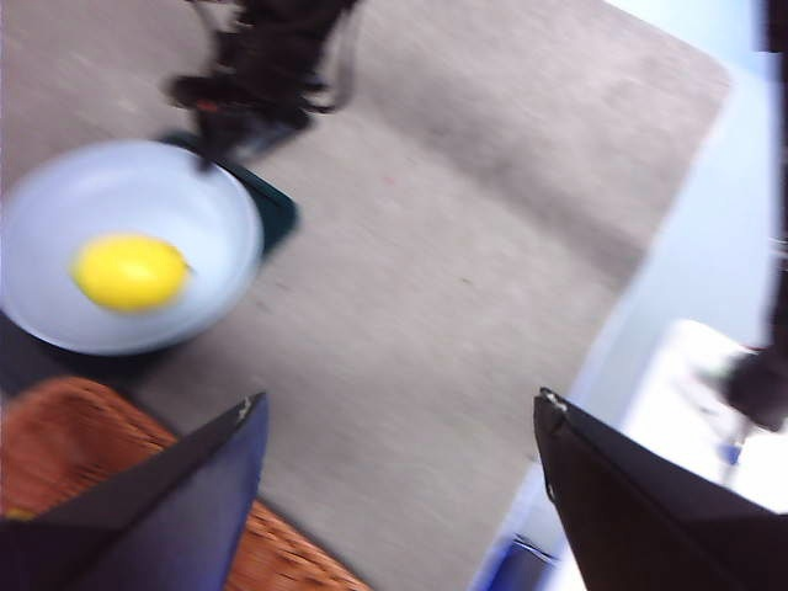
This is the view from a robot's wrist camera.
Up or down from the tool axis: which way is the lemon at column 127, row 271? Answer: down
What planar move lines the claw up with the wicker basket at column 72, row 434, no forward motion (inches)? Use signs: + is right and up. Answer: -8.7, -5.8
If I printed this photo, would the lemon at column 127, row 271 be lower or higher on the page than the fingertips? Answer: higher
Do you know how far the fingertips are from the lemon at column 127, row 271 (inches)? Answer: 14.0
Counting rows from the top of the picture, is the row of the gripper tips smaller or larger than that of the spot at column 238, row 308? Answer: larger
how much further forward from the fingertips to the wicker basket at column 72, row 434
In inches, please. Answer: 8.1
